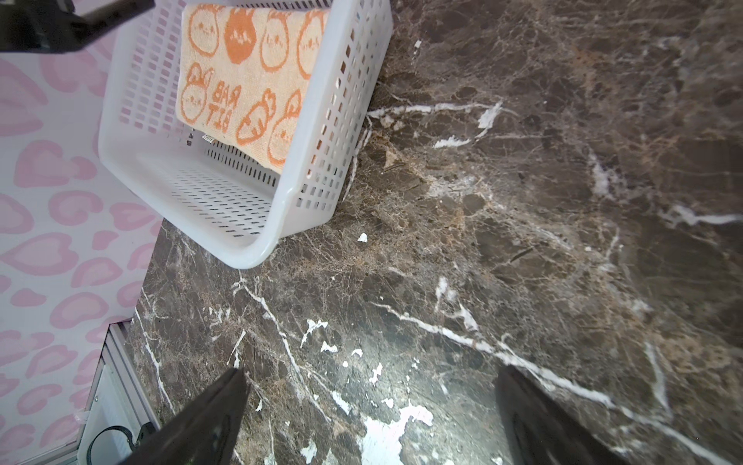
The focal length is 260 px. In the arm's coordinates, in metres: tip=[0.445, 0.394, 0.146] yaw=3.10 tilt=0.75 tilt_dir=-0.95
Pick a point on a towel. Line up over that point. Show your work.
Towel: pixel (249, 50)
Where the gripper would land: (448, 315)
Error right in the picture ≈ -0.185 m
Error up in the picture ≈ 0.248 m
Picture right, in the arm's axes = (cos(yaw), sin(yaw)) = (cos(3.10), sin(3.10)) = (-0.999, 0.042)
Picture up, in the arm's axes = (-sin(yaw), cos(yaw)) = (-0.042, -0.999)
Move = error right · picture right + error up · picture up = -0.185 · (-0.999, 0.042) + 0.248 · (-0.042, -0.999) = (0.174, -0.256) m
Goal = tip + move = (0.445, 0.394) + (0.174, -0.256) = (0.619, 0.138) m
Length of the move = √(0.174² + (-0.256)²) = 0.310 m
Lined up to begin with (within 0.02 m)? 0.310 ≥ 0.02, so no
